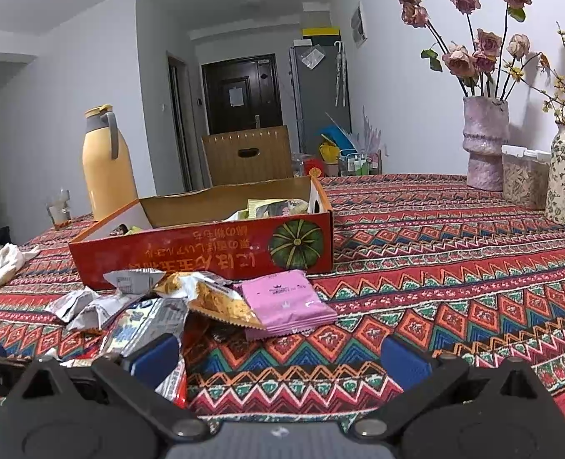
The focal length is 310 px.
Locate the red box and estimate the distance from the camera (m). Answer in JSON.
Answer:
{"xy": [197, 250], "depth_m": 0.325}

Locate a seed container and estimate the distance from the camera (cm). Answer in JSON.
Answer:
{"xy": [524, 178], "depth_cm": 49.0}

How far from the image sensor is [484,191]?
65.0cm

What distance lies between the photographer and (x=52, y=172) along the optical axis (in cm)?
272.3

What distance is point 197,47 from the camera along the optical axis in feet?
14.09

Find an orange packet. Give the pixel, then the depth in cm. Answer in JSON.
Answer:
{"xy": [213, 300], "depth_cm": 24.1}

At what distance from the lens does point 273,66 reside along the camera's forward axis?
4.50m

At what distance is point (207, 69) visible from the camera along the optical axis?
4.51 meters

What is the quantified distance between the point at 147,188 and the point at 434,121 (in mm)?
2602

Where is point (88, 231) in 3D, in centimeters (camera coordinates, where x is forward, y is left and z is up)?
(37.0, 26.9, 0.4)

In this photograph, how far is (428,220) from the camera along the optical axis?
469 mm

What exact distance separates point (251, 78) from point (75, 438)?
5212mm

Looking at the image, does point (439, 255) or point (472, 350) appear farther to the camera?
point (439, 255)

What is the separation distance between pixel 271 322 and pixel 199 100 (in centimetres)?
492.9

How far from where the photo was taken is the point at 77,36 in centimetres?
226.7

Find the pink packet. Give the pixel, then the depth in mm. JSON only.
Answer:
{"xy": [284, 303], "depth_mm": 255}

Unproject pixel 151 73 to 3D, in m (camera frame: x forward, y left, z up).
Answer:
(2.761, 1.359, 1.677)

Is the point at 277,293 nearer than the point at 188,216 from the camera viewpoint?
Yes

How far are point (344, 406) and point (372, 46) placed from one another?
2297 millimetres

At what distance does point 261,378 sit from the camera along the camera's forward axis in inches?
7.56

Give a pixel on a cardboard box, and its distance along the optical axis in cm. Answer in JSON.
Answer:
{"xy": [249, 155], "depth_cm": 137.8}

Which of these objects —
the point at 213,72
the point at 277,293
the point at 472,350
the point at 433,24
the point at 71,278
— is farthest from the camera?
the point at 213,72
